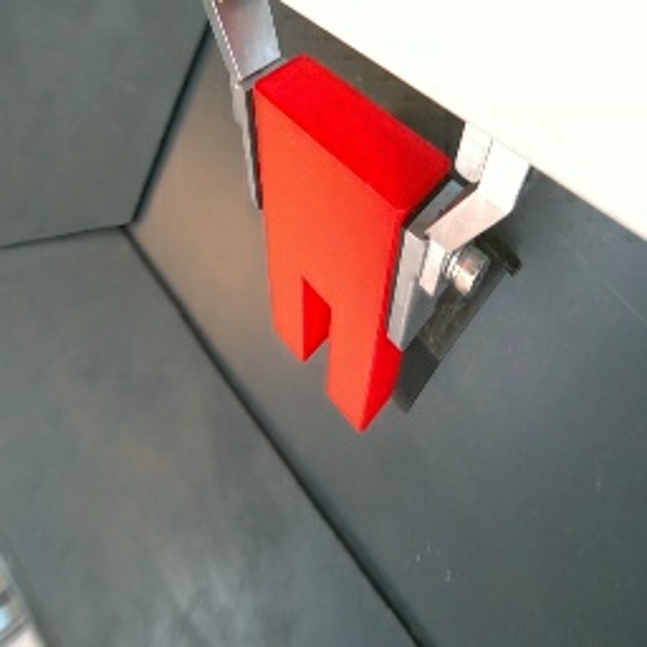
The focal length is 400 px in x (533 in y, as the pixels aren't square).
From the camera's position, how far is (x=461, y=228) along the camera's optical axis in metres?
0.097

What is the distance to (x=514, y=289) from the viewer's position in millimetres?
272

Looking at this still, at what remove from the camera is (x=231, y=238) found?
1.195 ft

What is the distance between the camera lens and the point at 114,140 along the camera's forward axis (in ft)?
1.204

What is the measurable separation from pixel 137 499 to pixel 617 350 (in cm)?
37.2

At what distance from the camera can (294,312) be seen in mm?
180

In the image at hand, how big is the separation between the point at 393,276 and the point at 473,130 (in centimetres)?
3.9

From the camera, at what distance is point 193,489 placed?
344 millimetres

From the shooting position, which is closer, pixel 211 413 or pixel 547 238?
pixel 547 238

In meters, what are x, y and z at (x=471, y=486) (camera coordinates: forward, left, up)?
(0.301, -0.119, -0.094)

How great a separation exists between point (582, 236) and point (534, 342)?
5.9 cm

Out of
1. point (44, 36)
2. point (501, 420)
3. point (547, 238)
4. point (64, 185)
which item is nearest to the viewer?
point (547, 238)

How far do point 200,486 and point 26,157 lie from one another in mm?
278

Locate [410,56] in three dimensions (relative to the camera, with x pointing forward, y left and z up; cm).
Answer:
(8.0, -1.9, 4.1)

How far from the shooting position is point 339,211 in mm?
123

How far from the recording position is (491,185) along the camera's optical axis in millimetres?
89

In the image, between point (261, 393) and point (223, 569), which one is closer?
point (223, 569)

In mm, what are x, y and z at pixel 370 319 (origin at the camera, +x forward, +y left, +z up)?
(136, -19, 1)

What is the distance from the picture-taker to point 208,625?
1.033ft

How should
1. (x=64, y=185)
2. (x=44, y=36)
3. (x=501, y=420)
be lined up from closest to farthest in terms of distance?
1. (x=501, y=420)
2. (x=44, y=36)
3. (x=64, y=185)

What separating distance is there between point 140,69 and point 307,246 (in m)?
0.288

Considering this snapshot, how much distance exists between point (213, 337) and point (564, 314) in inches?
11.64
